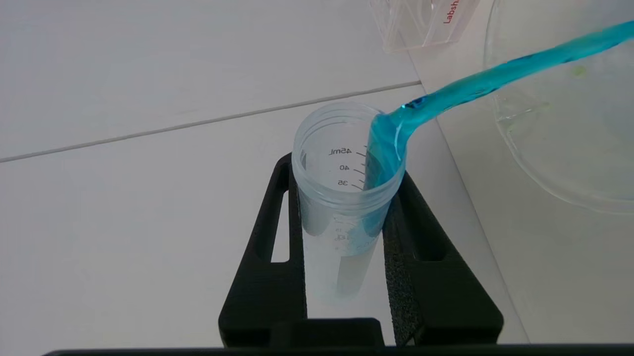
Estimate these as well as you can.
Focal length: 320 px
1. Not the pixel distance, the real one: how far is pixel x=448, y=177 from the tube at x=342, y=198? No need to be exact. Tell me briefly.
Somewhere around 317 mm.
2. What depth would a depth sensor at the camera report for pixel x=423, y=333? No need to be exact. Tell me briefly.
65 mm, roughly.
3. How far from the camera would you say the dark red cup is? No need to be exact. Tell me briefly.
I can't find the dark red cup in this picture.
